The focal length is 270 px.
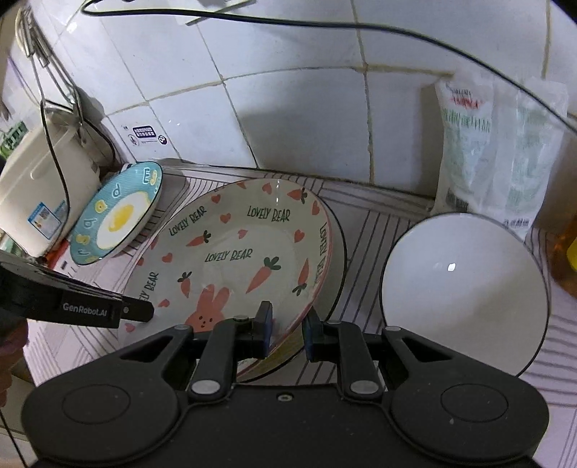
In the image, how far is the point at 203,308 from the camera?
203mm

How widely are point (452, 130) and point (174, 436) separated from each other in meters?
0.22

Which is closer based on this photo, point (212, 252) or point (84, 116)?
point (212, 252)

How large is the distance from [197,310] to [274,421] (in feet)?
0.56

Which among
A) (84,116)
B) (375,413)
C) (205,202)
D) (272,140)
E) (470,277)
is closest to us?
(375,413)

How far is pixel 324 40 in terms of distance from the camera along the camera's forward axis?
6.64 inches

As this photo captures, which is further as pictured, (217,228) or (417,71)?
(217,228)

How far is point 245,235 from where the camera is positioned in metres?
0.23

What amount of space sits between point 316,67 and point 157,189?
0.28m

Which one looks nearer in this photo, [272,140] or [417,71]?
[417,71]

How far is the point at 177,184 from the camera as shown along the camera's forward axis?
37.0cm

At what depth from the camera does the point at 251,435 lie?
4.2 centimetres

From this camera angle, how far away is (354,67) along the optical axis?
7.12 inches

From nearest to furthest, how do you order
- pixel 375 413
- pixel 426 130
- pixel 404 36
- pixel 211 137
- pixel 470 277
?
pixel 375 413, pixel 404 36, pixel 470 277, pixel 426 130, pixel 211 137

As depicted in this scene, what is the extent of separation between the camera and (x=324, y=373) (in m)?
0.19

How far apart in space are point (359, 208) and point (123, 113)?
0.40 metres

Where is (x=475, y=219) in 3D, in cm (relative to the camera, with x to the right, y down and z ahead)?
(13.7, -2.0, 15.6)

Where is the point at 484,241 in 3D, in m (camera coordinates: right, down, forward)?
(0.146, -0.004, 0.156)

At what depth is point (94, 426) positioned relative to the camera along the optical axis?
0.112 ft

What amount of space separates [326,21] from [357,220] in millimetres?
186

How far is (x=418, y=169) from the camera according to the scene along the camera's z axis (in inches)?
9.36

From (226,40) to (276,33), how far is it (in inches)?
2.14

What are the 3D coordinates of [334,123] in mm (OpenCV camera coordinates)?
(49, -121, 241)
